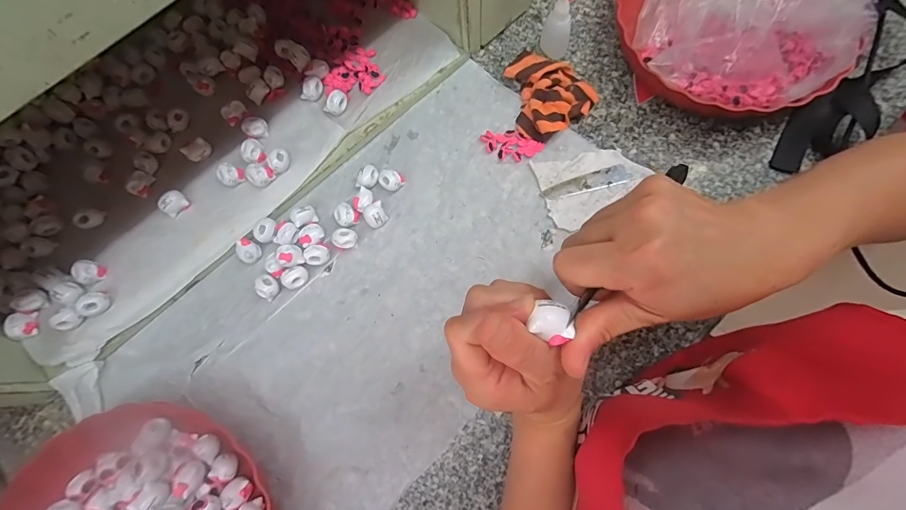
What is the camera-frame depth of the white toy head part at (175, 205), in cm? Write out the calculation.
Edges: (162, 211), (183, 194)
Actual size across the line of sight ~ 2.9 cm
Size in the image = sqrt((183 - 162)**2 + (211 - 194)**2) = 27 px
Focal length ~ 400 px
Depth = focal length * actual size / size in the image = 400 * 2.9 / 27 = 43.0 cm
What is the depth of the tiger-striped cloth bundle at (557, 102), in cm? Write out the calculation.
Edges: (521, 52), (585, 116)
Actual size across the line of sight ~ 10.2 cm
Size in the image = sqrt((585 - 521)**2 + (116 - 52)**2) = 91 px
Depth = focal length * actual size / size in the image = 400 * 10.2 / 91 = 44.8 cm
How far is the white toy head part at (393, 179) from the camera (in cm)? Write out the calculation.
Edges: (377, 180), (404, 180)
Actual size across the line of sight ~ 2.9 cm
Size in the image = 404 - 377 = 27 px
Depth = focal length * actual size / size in the image = 400 * 2.9 / 27 = 43.0 cm
